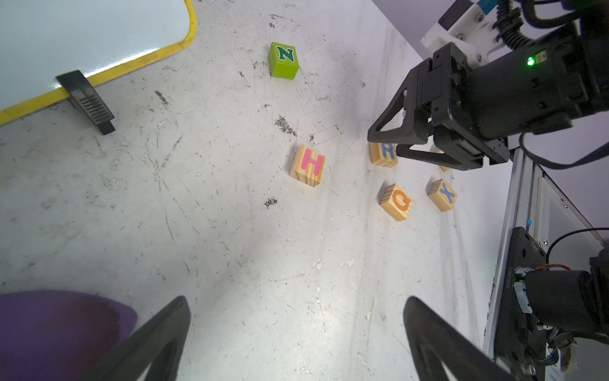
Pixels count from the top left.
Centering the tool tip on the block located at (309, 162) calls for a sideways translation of 0.4 inches right.
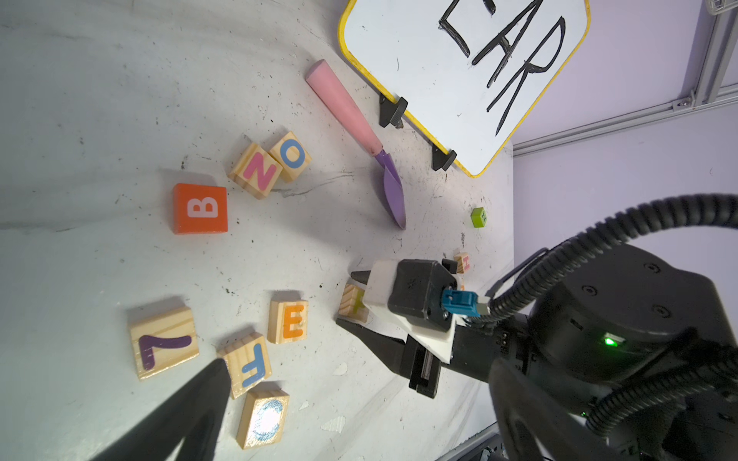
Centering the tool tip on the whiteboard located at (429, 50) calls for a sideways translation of 3.2 inches right.
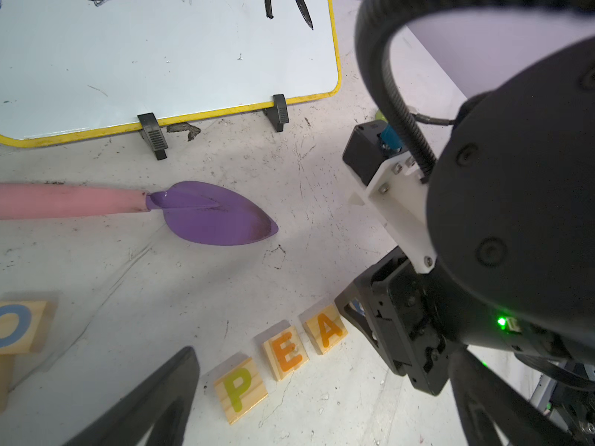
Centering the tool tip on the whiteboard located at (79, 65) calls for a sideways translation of 8.0 inches left.
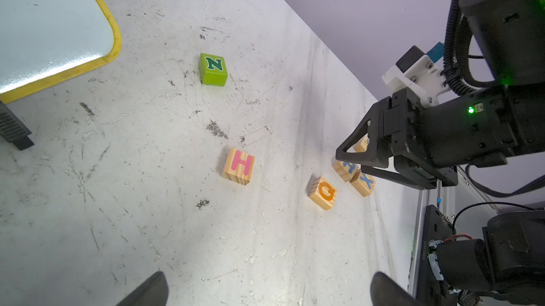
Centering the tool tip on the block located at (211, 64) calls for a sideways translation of 2.9 inches left.
